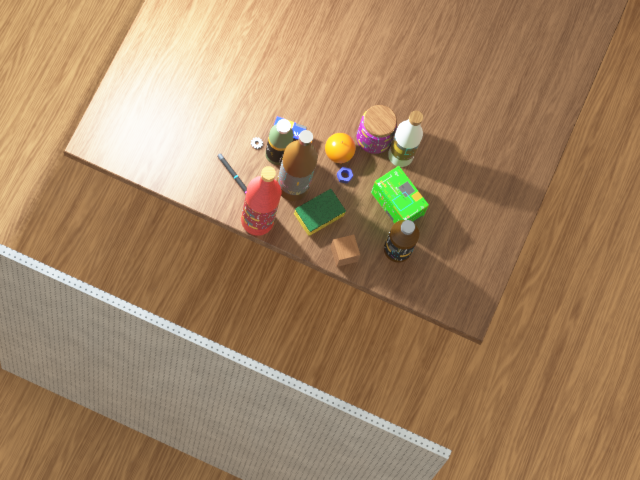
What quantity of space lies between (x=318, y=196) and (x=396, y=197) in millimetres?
179

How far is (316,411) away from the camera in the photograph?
3979 millimetres

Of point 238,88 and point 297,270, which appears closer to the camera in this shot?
point 238,88

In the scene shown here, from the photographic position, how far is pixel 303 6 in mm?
4508

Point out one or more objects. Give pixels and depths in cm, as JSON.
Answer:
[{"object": "bottle", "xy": [297, 167], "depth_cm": 415.8}]

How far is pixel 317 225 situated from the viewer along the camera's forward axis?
429.4cm

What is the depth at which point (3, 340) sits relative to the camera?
4580mm

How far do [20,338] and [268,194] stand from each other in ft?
2.596

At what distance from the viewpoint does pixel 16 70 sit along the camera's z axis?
202.05 inches

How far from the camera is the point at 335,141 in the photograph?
433.5 centimetres

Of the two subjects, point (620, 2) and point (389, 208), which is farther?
point (620, 2)

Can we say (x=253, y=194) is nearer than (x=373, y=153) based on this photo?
Yes

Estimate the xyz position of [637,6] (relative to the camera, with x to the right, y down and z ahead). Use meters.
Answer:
(0.912, -0.670, 5.408)

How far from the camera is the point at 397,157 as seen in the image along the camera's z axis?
14.288 feet

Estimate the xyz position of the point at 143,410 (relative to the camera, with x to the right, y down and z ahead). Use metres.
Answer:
(-0.433, 0.418, 4.617)

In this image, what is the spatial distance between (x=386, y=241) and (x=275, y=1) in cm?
66.5

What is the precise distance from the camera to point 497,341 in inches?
198.05

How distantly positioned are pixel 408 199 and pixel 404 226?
128 mm
